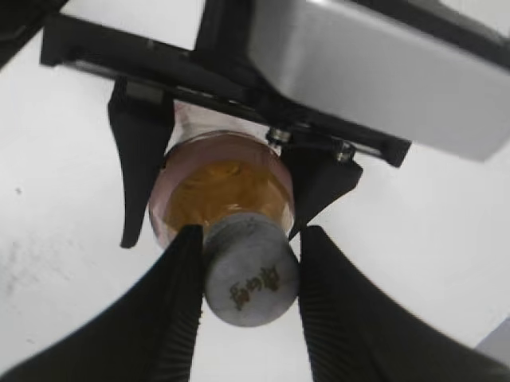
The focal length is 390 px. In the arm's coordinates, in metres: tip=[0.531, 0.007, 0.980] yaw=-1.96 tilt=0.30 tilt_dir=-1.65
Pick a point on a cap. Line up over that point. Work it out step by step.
Cap: pixel (251, 271)
Spot straight below the gripper: (253, 258)
Offset right in the picture ≈ -0.005 m
Offset up in the picture ≈ 0.003 m
Picture right, in the arm's axes = (cos(yaw), sin(yaw)) = (cos(-1.96), sin(-1.96)) = (-0.379, -0.925)
Picture up, in the arm's axes = (-sin(yaw), cos(yaw)) = (0.925, -0.379)
Move = offset right × picture right + offset up × picture up = -0.005 × (-0.379, -0.925) + 0.003 × (0.925, -0.379) = (0.005, 0.003) m
Target = tip + move = (0.531, 0.007) + (0.005, 0.003) = (0.536, 0.010) m
Distance to move = √(0.005² + 0.003²) = 0.006 m
Lined up before the move (within 0.02 m)? 0.006 < 0.02, so yes
